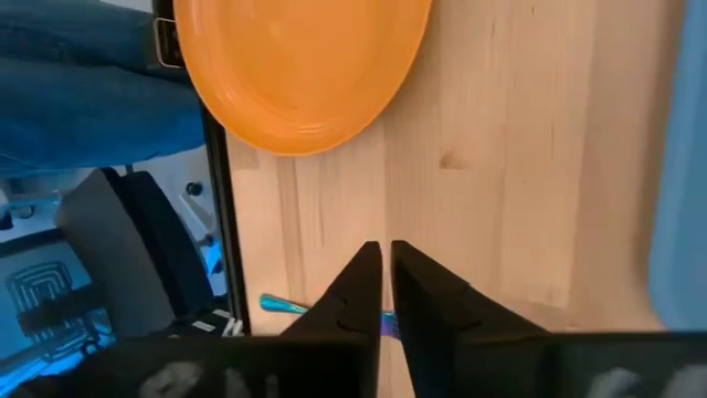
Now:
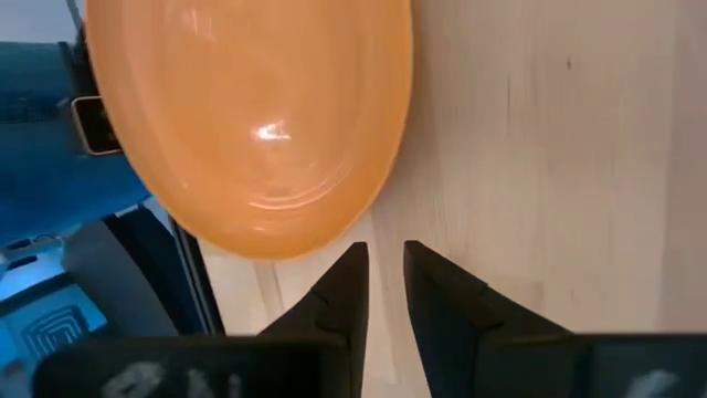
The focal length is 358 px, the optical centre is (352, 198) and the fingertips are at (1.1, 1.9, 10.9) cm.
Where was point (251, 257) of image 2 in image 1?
[276, 150]
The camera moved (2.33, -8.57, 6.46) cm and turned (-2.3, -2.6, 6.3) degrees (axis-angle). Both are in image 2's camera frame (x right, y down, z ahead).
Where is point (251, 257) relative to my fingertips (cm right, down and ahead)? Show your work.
Match in image 1: (276, 150)
Lens distortion: small
With the camera's turn undone = (276, 150) rotated by (2.3, 2.6, -6.3) degrees = (287, 144)
Disparity in y = 144 − 257 = -113 px
Pixels from centre = 144 − 198 = -54 px
Depth = (focal length × move down − pixels from centre × move ahead) / disparity = (358 × (-8.57) − (-54) × 6.46) / (-113) = (-3068.06 − (-348.84)) / (-113) = -2719.22 / (-113) = 24.1 cm
Right of the camera = (x − centre x) × depth / focal length = (251 − 352) × 24.1 / 358 = -6.8 cm
Down from the camera = (y − centre y) × depth / focal length = (257 − 198) × 24.1 / 358 = 4.0 cm
Offset = (right, down, depth) − fingertips = (-6.8, 4.0, 24.1) − (1.1, 1.9, 10.9) = (-7.9, 2.1, 13.2) cm
Would closing now pinch that exact spot? no
